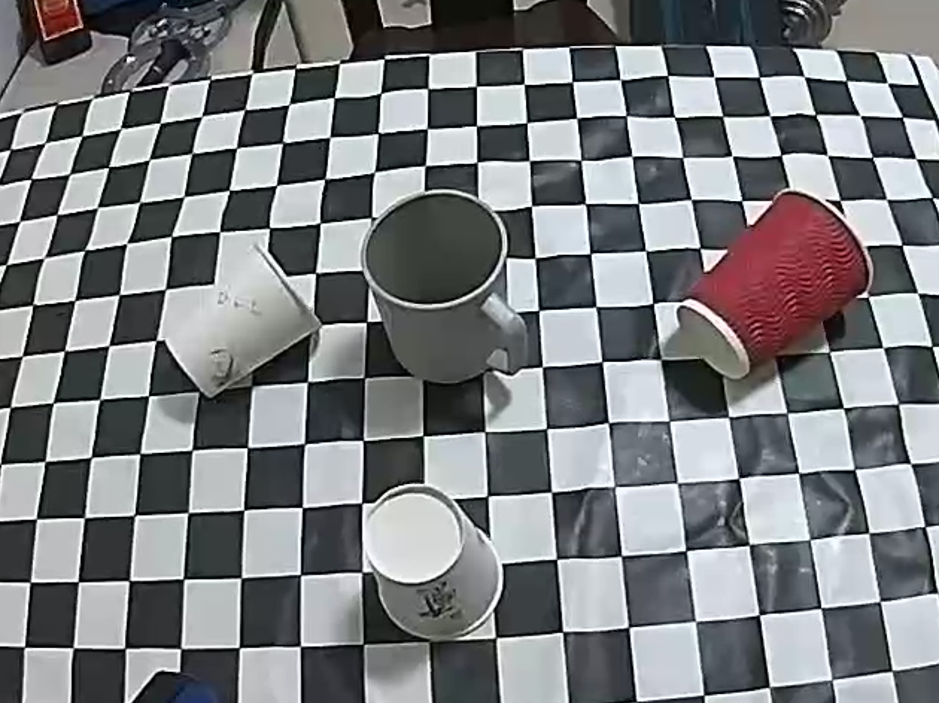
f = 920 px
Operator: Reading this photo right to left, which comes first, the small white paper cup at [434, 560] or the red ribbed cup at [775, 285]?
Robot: the red ribbed cup
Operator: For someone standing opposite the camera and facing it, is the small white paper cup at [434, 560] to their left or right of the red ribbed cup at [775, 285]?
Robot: right
